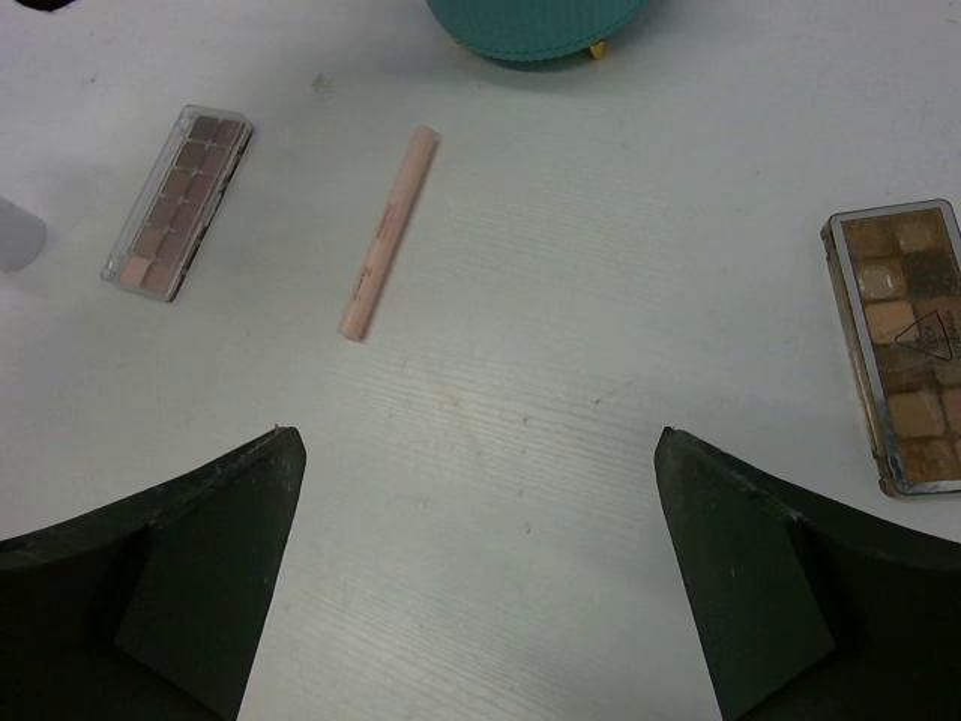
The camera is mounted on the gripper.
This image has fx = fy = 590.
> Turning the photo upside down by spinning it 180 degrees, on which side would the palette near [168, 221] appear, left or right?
Right.
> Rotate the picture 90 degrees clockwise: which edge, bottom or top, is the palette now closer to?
Top.
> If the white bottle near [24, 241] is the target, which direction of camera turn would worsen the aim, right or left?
Right.
